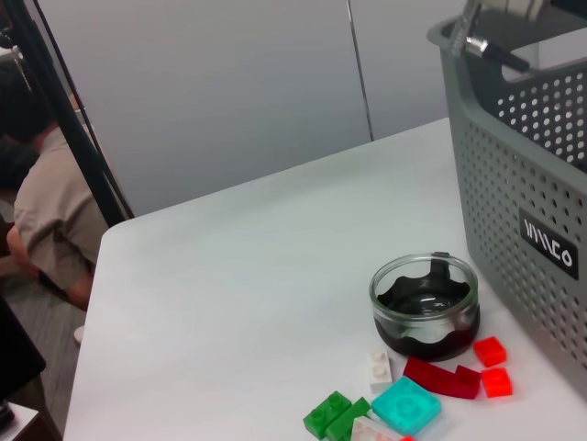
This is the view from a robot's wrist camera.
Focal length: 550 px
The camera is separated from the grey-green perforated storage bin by 33.5 cm.
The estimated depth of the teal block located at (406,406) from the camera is 35.6 cm.
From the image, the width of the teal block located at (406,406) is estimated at 3.1 cm.
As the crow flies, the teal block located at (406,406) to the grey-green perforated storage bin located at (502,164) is 16.2 cm.
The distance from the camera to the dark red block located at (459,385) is 36.3 cm.
